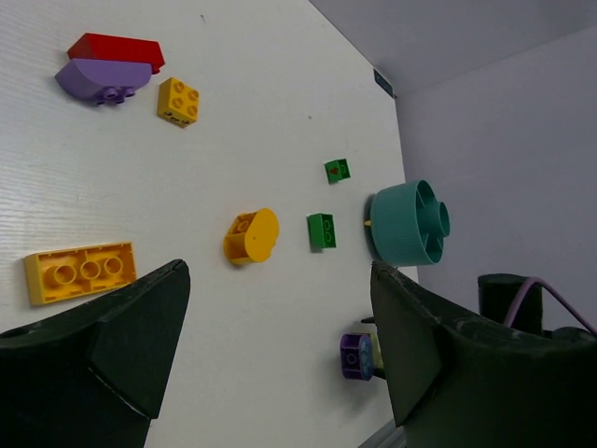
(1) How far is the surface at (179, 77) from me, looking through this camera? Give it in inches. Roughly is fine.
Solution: about 14 inches
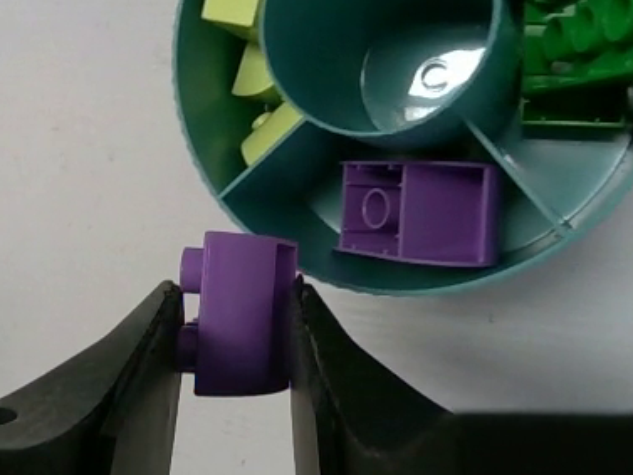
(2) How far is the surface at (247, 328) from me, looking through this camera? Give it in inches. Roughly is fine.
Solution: about 5 inches
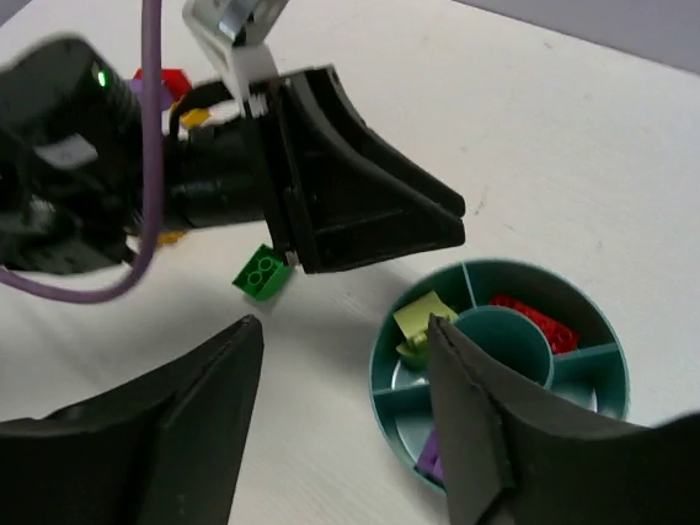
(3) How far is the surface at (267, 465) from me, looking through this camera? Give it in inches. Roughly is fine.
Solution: about 15 inches
